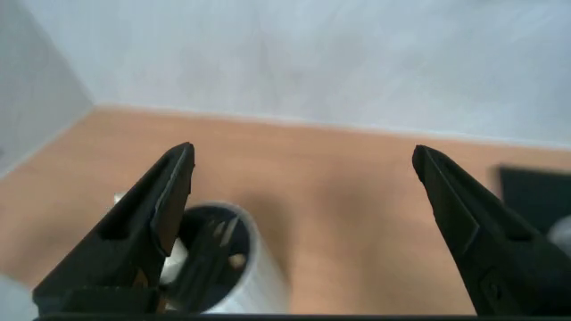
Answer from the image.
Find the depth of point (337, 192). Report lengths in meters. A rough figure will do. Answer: 0.60
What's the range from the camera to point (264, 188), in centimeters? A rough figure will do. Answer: 65
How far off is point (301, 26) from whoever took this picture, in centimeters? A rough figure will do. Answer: 58
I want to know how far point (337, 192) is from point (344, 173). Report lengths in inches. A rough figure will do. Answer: 2
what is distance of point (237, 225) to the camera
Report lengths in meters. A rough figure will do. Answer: 0.36
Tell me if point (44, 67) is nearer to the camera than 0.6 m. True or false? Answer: false
